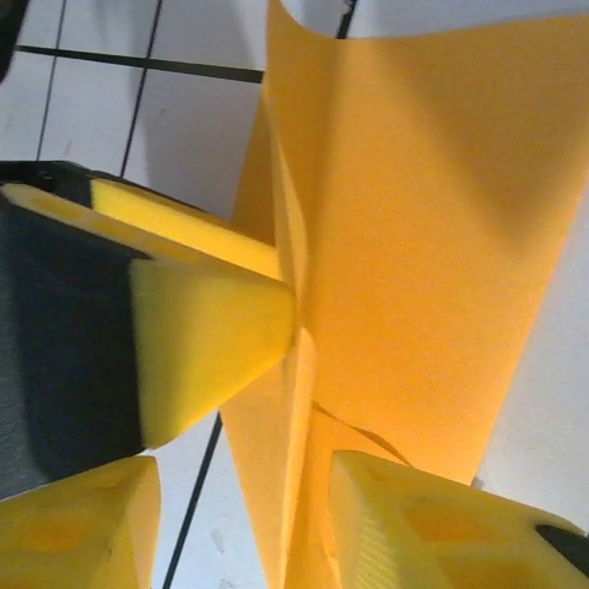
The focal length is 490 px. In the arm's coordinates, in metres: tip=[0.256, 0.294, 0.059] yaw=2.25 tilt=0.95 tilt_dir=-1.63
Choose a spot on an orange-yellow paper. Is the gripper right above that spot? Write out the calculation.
Orange-yellow paper: pixel (430, 158)
Where the gripper would land: (371, 444)
Gap right in the picture ≈ 0.022 m
Gap up in the picture ≈ 0.070 m
Picture right, in the arm's axes = (cos(yaw), sin(yaw)) = (cos(2.25), sin(2.25)) = (-0.628, 0.778)
Picture up, in the arm's axes = (-sin(yaw), cos(yaw)) = (-0.778, -0.628)
Move = gap right * picture right + gap up * picture up = 0.022 * (-0.628, 0.778) + 0.070 * (-0.778, -0.628) = (-0.068, -0.027) m
New position = tip + move = (0.256, 0.294) + (-0.068, -0.027) = (0.188, 0.267) m
Length of the move = sqrt((-0.068)^2 + (-0.027)^2) = 0.073 m
Lined up (within 0.02 m)? 0.073 >= 0.02, so no
